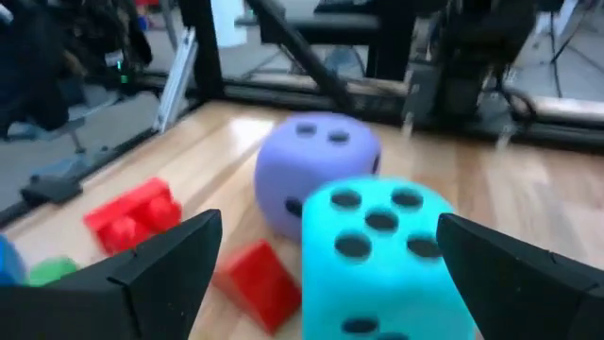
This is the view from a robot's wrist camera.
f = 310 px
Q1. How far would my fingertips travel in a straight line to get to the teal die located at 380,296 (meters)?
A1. 0.044

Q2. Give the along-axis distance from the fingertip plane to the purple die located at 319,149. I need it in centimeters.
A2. 11.1

